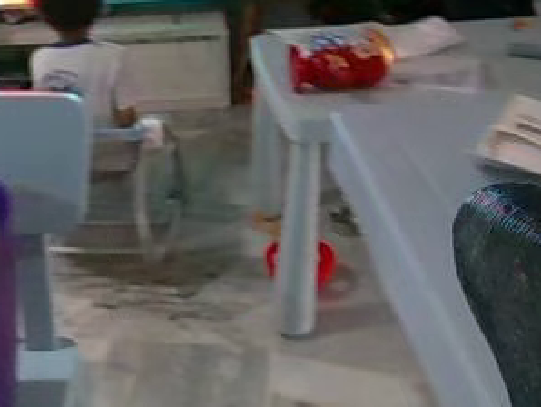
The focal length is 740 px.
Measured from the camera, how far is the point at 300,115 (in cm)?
122.8

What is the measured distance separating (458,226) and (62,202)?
85.4cm

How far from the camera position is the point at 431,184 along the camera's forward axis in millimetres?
447

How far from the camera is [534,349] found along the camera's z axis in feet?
0.296

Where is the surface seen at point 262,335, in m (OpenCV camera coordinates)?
(-0.020, 0.247, 1.427)

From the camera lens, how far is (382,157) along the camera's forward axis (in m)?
0.478

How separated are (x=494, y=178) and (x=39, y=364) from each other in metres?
0.685

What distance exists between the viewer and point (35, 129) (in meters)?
0.888

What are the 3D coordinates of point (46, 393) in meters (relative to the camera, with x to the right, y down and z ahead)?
(-0.277, 0.234, 0.893)

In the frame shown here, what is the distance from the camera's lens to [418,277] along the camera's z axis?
375 mm

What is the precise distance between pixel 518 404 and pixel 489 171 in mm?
381

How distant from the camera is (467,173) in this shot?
459 mm

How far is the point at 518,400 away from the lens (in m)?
0.096

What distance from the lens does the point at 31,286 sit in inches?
36.89

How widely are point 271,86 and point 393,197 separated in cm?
95.2

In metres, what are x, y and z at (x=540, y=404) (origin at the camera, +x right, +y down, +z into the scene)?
(0.030, 0.023, 0.090)
